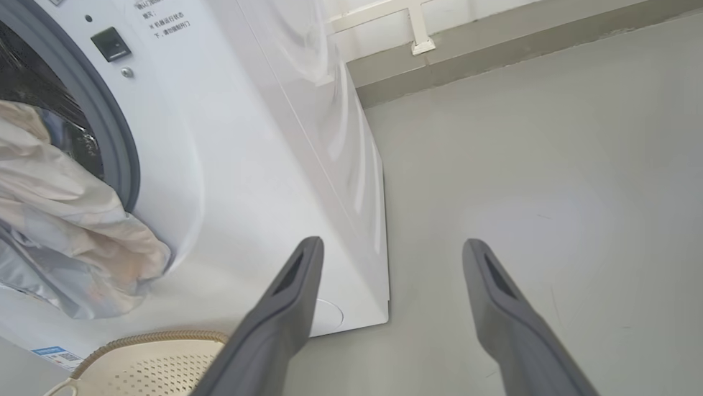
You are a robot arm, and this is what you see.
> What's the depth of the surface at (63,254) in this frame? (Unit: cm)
Depth: 36.2 cm.
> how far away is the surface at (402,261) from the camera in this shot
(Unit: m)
It's 0.582 m away.
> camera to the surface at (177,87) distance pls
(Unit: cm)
The surface at (177,87) sits about 27.8 cm away.
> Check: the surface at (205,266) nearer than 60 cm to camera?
yes
